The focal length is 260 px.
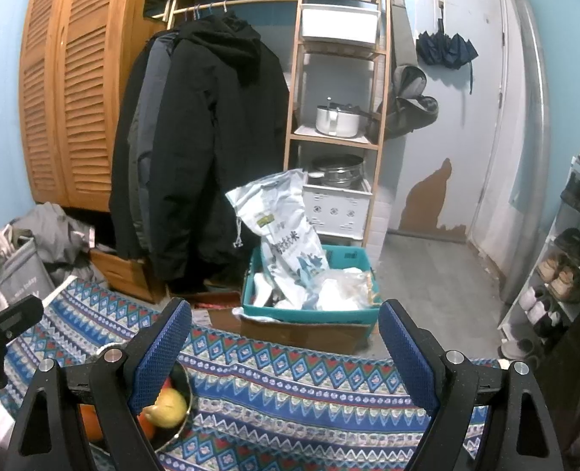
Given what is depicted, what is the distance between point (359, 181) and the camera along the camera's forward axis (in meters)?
0.896

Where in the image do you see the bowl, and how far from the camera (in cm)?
[173, 432], 28.7 cm

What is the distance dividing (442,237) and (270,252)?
5.063 ft

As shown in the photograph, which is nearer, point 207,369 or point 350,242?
point 207,369

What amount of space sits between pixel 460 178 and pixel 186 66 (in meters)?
1.687

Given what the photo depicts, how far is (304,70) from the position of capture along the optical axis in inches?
36.05

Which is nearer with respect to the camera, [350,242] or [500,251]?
[350,242]

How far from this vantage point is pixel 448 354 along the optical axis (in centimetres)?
7.1

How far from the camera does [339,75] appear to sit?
0.906 metres

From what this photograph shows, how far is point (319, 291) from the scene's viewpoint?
2.200 feet

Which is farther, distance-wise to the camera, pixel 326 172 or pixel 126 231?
pixel 326 172

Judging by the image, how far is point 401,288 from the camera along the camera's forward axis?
1244mm

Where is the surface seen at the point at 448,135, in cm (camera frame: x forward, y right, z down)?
(135.0, 99.6, -61.9)

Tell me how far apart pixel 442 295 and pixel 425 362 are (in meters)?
1.383

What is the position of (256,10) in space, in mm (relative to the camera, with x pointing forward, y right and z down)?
(805, -138, -955)

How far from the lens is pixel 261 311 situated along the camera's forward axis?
2.022ft

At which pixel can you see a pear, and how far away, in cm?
(169, 407), 29.1 cm

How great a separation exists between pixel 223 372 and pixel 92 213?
1.028 meters

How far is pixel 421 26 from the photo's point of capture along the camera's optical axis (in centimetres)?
102.8
